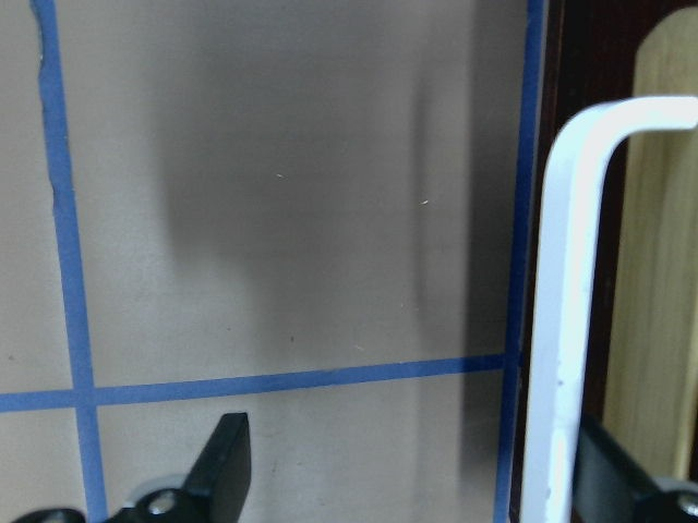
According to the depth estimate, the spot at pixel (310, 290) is twenty-eight centimetres from the camera.
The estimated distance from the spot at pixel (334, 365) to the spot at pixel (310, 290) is five centimetres.
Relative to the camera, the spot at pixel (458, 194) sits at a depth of twenty-eight centimetres.
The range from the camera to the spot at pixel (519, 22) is twenty-seven centimetres.
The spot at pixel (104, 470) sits twenty-seven centimetres from the camera.
